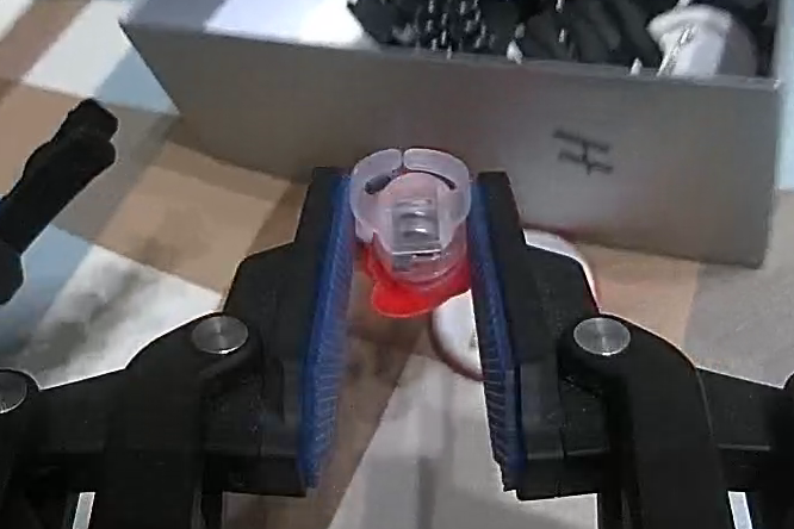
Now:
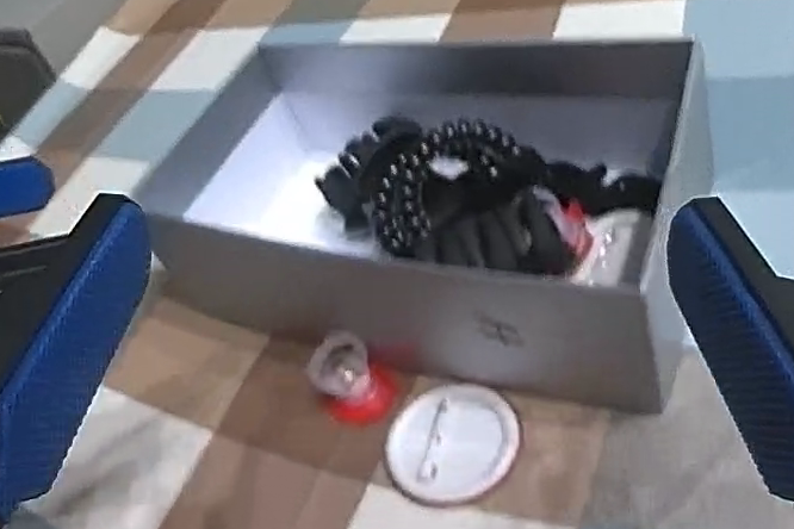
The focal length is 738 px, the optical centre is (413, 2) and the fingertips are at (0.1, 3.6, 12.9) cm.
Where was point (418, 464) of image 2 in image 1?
[471, 334]
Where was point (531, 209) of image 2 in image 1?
[618, 2]
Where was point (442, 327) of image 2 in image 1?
[512, 148]
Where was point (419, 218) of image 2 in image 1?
[474, 23]
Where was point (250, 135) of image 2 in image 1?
out of view
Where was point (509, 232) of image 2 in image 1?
[595, 26]
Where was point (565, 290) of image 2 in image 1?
[676, 86]
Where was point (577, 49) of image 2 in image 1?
out of view
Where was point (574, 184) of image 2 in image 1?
[648, 3]
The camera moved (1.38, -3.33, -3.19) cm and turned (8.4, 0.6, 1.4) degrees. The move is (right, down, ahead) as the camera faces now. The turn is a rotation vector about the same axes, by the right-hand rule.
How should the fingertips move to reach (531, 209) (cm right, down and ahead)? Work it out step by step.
Same point in image 1: (618, 2)
Lens distortion: too large to triangulate
Estimated depth: about 20.9 cm
Right of the camera: about 3.5 cm
Down from the camera: about 6.1 cm
Offset = (right, down, depth) - fingertips = (3.5, 6.1, 20.9) - (0.1, 3.6, 12.9) = (3.4, 2.5, 8.0) cm
Between the fingers? no
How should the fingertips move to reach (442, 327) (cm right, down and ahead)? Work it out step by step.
Same point in image 1: (512, 148)
Lens distortion: noticeable, but triangulation still works here
Corrected for the turn = (512, 148) rotated by (-8.4, -0.6, -1.4) degrees = (513, 262)
Disparity in x = 513 - 442 = 71 px
Pixels from centre = 513 - 413 = 100 px
Depth = (focal length * move right - pixels from centre * move ahead) / disparity = (738 * 1.38 - 100 * (-3.19)) / 71 = (1018.44 - (-319)) / 71 = 1337.44 / 71 = 18.8 cm
Right of the camera: about 0.8 cm
Down from the camera: about 8.9 cm
Offset = (right, down, depth) - fingertips = (0.8, 8.9, 18.8) - (0.1, 3.6, 12.9) = (0.7, 5.3, 5.9) cm
Between the fingers? no
